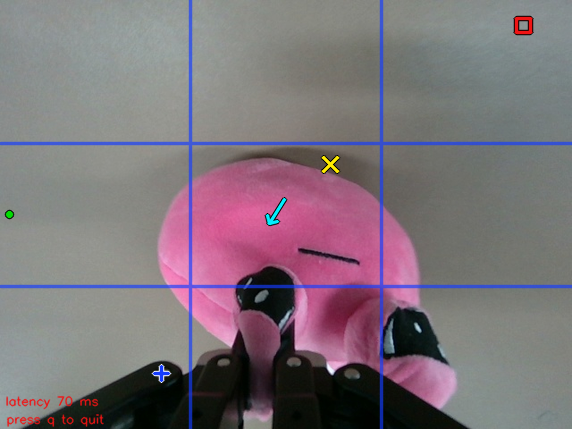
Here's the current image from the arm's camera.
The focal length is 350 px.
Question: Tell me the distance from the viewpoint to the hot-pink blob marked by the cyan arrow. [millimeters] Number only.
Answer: 194

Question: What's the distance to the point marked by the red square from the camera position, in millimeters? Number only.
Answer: 247

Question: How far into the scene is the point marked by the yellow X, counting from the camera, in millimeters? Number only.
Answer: 291

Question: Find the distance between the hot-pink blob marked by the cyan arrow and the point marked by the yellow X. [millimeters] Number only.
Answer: 118

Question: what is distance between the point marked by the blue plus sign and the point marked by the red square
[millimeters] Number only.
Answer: 313

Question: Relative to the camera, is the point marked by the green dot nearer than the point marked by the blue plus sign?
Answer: no

